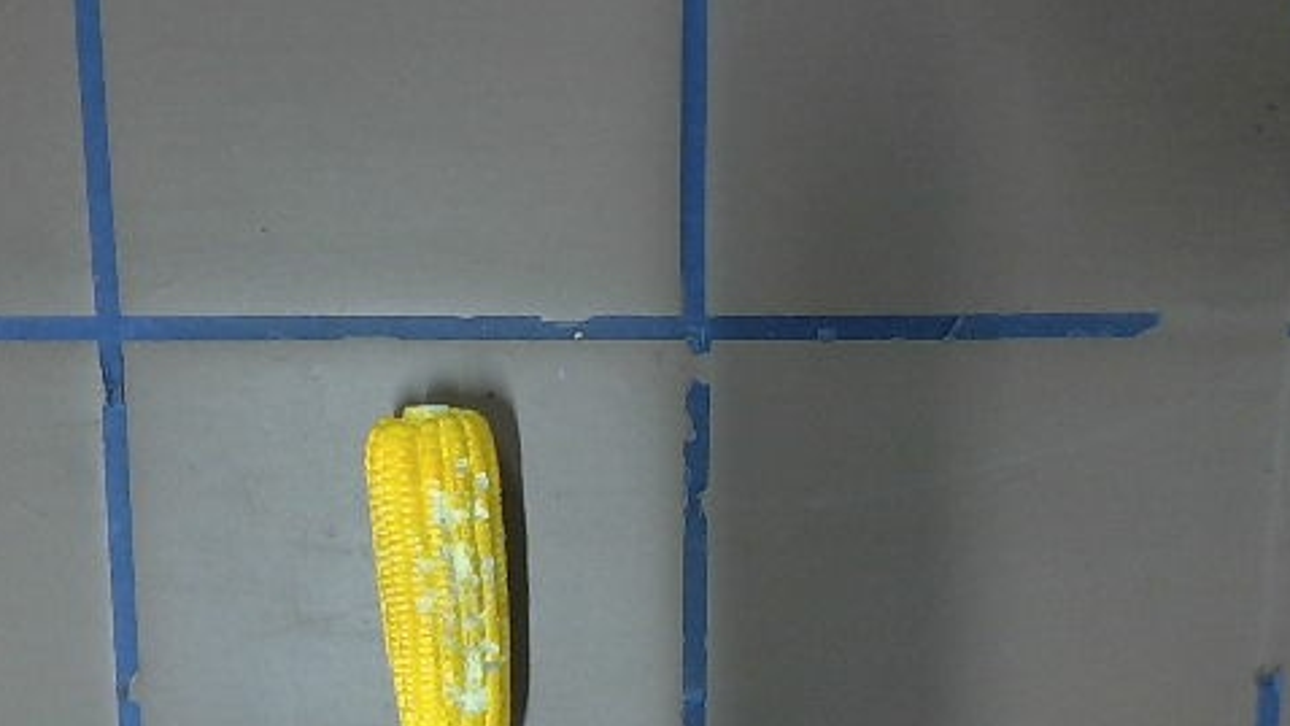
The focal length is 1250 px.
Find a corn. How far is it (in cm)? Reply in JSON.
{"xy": [435, 506], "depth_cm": 46.9}
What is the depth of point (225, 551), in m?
0.523
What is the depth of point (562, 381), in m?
0.509
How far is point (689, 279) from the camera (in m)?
0.501
